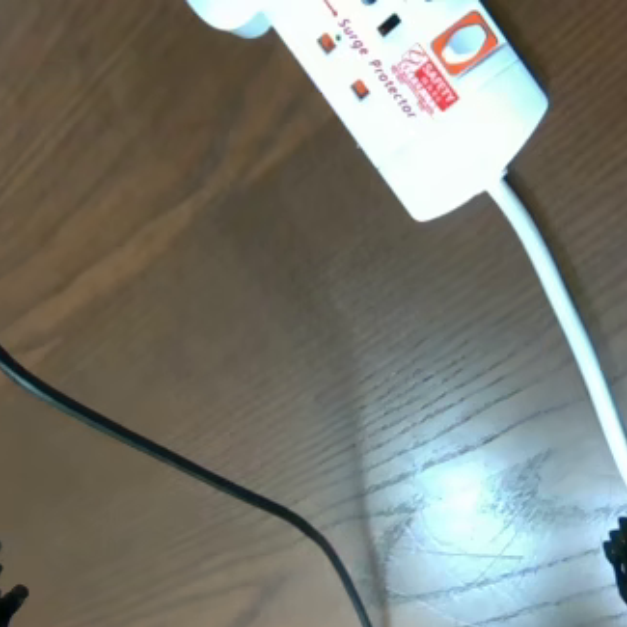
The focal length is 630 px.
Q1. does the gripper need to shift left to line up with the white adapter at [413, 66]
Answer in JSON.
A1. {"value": false}

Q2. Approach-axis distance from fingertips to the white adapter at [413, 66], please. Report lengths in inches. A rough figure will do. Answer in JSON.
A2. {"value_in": 7}

